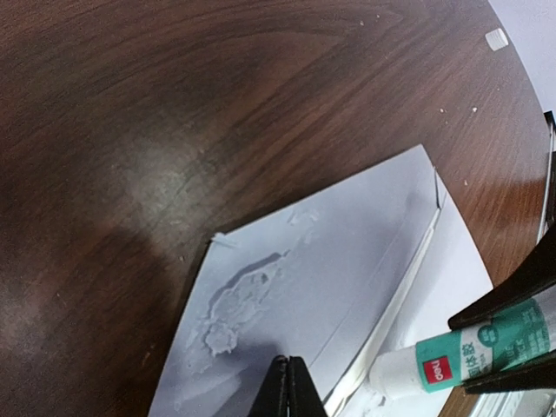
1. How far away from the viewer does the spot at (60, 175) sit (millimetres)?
69 millimetres
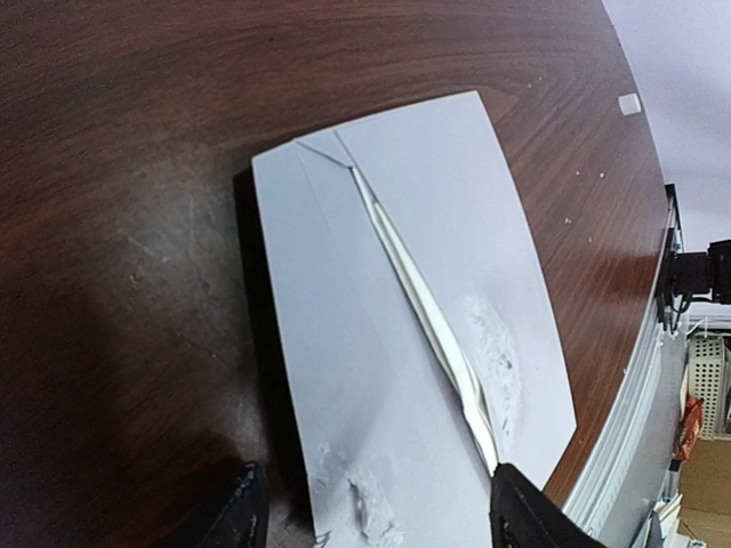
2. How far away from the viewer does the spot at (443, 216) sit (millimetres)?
144 millimetres
